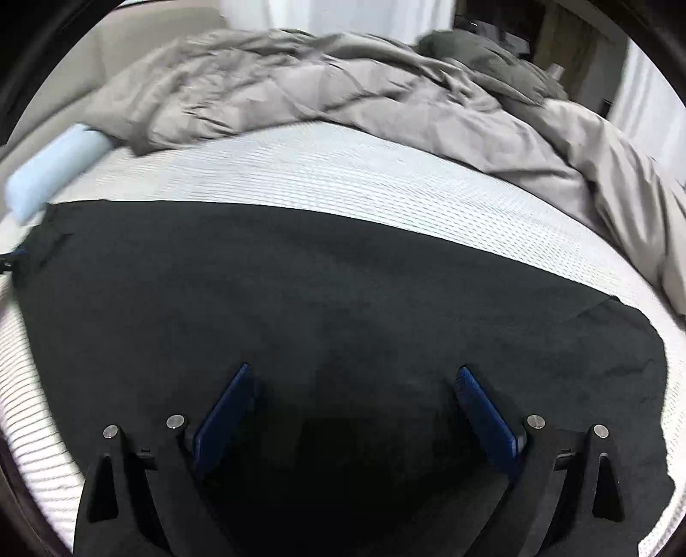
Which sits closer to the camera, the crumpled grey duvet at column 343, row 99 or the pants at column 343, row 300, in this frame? I'd say the pants.
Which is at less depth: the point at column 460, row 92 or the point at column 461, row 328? The point at column 461, row 328 is nearer.
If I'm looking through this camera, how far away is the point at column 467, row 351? The camera is 5.4 inches from the point at column 467, row 351.
